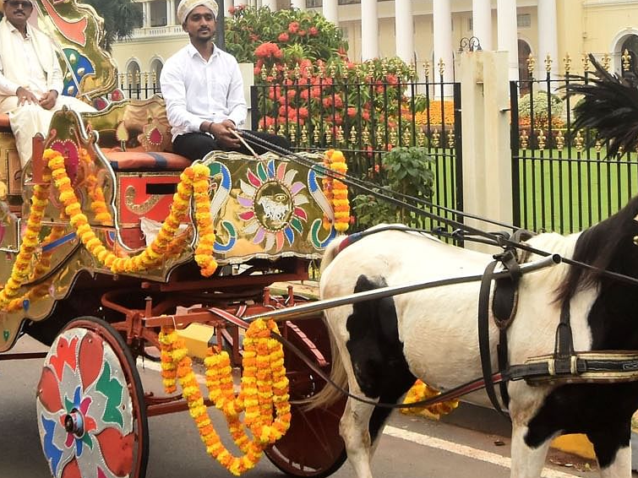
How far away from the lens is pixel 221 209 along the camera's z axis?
15.1 feet

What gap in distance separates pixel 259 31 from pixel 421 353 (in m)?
24.4

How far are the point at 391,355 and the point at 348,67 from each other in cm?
575

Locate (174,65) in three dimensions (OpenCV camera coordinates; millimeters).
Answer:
(-623, -748, 5183)

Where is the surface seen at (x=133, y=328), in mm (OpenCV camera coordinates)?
(-754, 359, 4955)

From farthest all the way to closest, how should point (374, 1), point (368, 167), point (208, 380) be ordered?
point (374, 1) → point (368, 167) → point (208, 380)

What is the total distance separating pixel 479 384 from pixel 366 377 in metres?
0.44

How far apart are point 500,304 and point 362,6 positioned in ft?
159

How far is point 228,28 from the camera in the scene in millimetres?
29288

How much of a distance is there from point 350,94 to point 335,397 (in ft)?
17.0

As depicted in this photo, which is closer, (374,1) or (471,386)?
(471,386)

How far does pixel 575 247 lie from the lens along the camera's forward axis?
3957mm

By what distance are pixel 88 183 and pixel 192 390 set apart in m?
1.03

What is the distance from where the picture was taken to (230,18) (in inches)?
1356

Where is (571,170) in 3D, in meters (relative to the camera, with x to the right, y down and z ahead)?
(1.79, -0.50, 8.80)

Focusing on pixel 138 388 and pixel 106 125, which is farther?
pixel 106 125

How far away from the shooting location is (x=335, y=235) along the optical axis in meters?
4.97

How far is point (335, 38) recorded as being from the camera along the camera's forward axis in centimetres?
2815

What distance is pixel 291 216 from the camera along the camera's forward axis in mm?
4841

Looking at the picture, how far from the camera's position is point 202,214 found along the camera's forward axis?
443 cm

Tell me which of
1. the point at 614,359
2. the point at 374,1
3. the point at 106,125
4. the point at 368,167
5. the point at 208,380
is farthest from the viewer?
the point at 374,1

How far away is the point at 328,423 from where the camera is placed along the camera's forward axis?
5379mm

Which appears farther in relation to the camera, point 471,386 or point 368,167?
point 368,167
